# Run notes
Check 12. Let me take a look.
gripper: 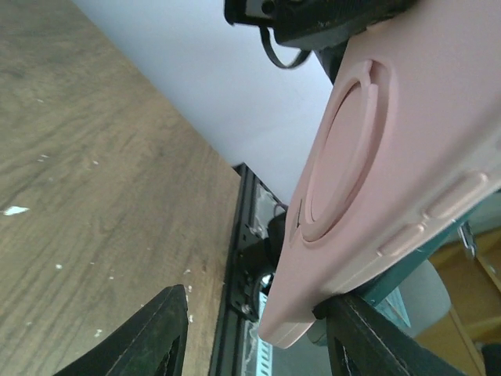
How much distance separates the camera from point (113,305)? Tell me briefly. Somewhere near 336 mm.
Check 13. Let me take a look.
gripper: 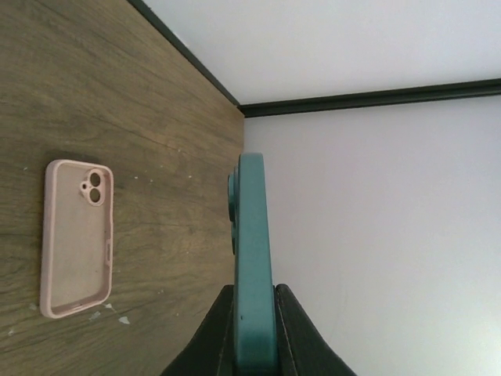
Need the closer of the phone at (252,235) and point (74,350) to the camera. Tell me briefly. The phone at (252,235), by the look of it.
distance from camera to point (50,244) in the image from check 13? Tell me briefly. It's roughly 282 mm from the lens.
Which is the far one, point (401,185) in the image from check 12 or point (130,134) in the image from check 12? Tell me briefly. Point (130,134) in the image from check 12 is further away.
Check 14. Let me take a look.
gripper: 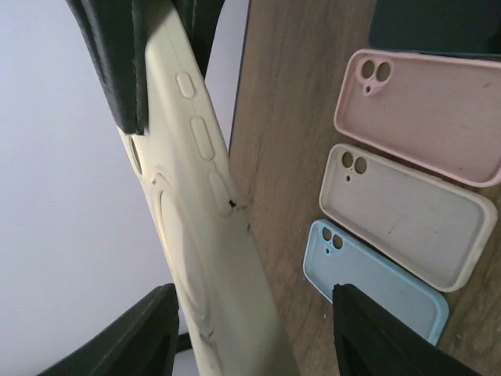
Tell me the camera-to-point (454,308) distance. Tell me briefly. Maybe 226 mm.
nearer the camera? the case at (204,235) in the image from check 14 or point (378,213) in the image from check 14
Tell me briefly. I'd say the case at (204,235) in the image from check 14.
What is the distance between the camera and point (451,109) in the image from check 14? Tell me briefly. Roughly 214 mm.
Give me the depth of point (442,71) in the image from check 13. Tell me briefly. Roughly 651 mm.
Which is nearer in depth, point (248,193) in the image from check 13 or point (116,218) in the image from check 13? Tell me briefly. It's point (248,193) in the image from check 13.
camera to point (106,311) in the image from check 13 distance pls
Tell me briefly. The depth is 356 mm.
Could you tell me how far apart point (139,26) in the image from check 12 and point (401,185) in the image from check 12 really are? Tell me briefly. Just about 704 mm.
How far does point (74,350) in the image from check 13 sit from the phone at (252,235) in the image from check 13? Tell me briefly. I get 342 mm.
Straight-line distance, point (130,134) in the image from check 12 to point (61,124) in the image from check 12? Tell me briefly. Best guess: 115 mm.
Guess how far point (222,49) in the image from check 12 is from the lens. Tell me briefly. Around 644 mm.
